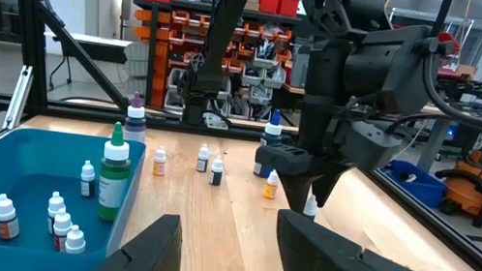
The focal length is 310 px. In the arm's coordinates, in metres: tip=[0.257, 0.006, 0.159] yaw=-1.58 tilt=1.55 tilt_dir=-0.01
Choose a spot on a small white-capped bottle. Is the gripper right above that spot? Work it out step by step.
Small white-capped bottle: at (8, 225)
Where the gripper would land: below the picture
Offset right in the picture ≈ -0.190 m
Offset up in the picture ≈ 0.175 m
Picture right, in the arm's axes = (cos(yaw), sin(yaw)) = (cos(-1.58), sin(-1.58)) = (-0.009, -1.000)
Picture up, in the arm's axes = (-sin(yaw), cos(yaw)) = (1.000, -0.009)
Move = offset right × picture right + offset up × picture up = -0.190 × (-0.009, -1.000) + 0.175 × (1.000, -0.009) = (0.177, 0.188) m
Target = tip + move = (0.257, 0.006) + (0.177, 0.188) = (0.434, 0.194) m
Distance to move = √(0.177² + 0.188²) = 0.258 m
Lined up (within 0.02 m)? 0.258 ≥ 0.02, so no
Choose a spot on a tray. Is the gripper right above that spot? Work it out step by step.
Tray: at (27, 165)
Where the gripper would land: below the picture
Offset right in the picture ≈ -0.244 m
Offset up in the picture ≈ 0.320 m
Picture right, in the arm's axes = (cos(yaw), sin(yaw)) = (cos(-1.58), sin(-1.58)) = (-0.009, -1.000)
Picture up, in the arm's axes = (-sin(yaw), cos(yaw)) = (1.000, -0.009)
Move = offset right × picture right + offset up × picture up = -0.244 × (-0.009, -1.000) + 0.320 × (1.000, -0.009) = (0.322, 0.241) m
Target = tip + move = (0.257, 0.006) + (0.322, 0.241) = (0.579, 0.247) m
Distance to move = √(0.322² + 0.241²) = 0.402 m
Lined up (within 0.02 m)? 0.402 ≥ 0.02, so no
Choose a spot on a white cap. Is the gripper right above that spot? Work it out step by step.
White cap: at (75, 243)
Where the gripper would land: below the picture
Offset right in the picture ≈ -0.106 m
Offset up in the picture ≈ 0.134 m
Picture right, in the arm's axes = (cos(yaw), sin(yaw)) = (cos(-1.58), sin(-1.58)) = (-0.009, -1.000)
Picture up, in the arm's axes = (-sin(yaw), cos(yaw)) = (1.000, -0.009)
Move = offset right × picture right + offset up × picture up = -0.106 × (-0.009, -1.000) + 0.134 × (1.000, -0.009) = (0.135, 0.105) m
Target = tip + move = (0.257, 0.006) + (0.135, 0.105) = (0.392, 0.111) m
Distance to move = √(0.135² + 0.105²) = 0.171 m
Lined up (within 0.02 m)? 0.171 ≥ 0.02, so no
